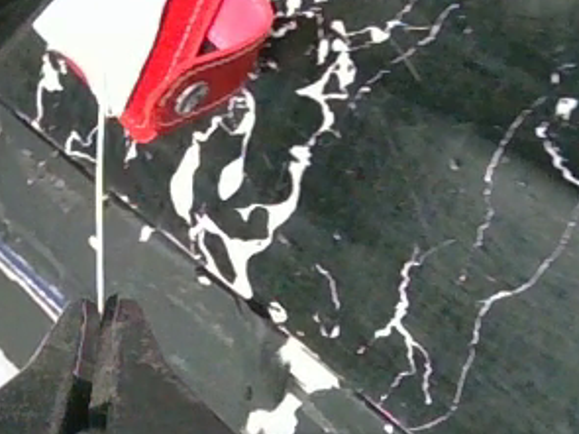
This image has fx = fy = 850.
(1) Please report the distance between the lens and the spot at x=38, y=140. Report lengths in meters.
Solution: 0.301 m
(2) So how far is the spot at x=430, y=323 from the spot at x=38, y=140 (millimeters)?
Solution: 157 mm
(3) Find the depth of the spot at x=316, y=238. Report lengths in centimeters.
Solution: 23.8 cm
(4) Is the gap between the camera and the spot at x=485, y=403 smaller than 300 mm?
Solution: Yes
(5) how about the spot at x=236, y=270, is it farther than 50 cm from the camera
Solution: No
